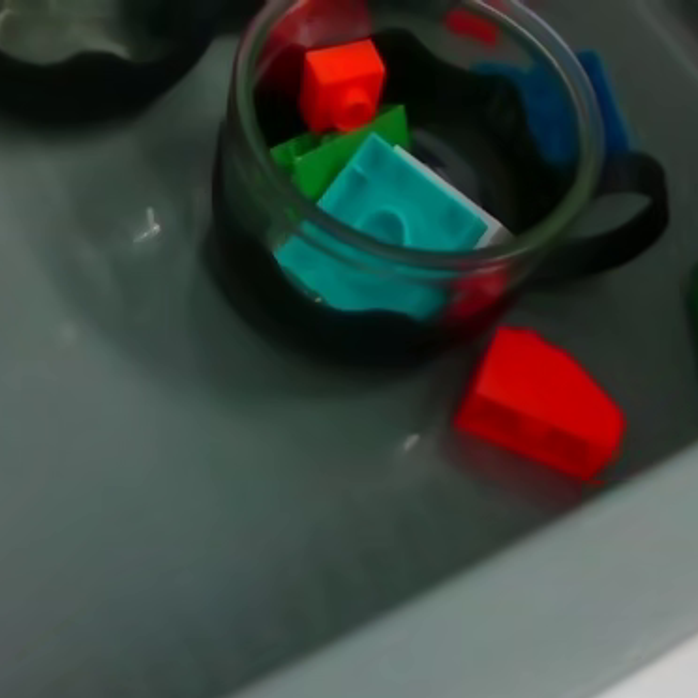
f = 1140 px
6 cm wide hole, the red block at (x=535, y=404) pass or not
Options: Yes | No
Yes

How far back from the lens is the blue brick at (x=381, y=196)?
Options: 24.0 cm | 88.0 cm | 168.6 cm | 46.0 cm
24.0 cm

